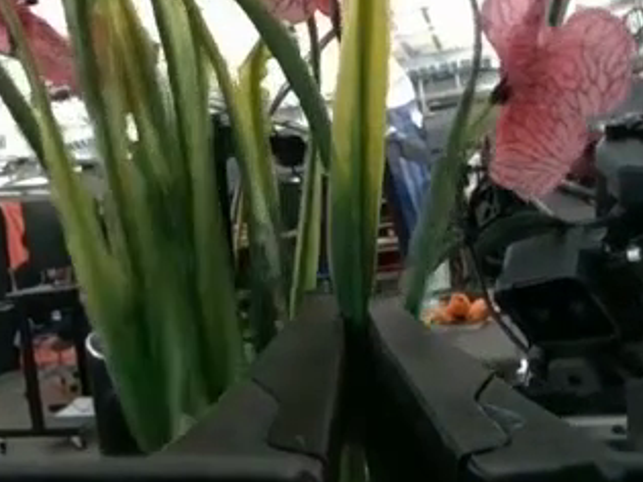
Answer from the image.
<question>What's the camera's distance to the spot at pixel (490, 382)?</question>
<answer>7.5 centimetres</answer>
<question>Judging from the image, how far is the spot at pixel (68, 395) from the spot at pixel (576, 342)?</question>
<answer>429.7 centimetres</answer>
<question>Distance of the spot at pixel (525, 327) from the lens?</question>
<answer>34.1 centimetres</answer>
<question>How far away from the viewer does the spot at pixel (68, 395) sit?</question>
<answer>415.1 centimetres</answer>
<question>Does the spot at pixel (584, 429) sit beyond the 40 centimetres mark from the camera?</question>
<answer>No</answer>
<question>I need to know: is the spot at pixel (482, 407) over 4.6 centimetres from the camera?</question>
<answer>Yes</answer>
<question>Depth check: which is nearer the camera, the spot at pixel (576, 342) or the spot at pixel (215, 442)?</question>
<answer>The spot at pixel (215, 442)</answer>
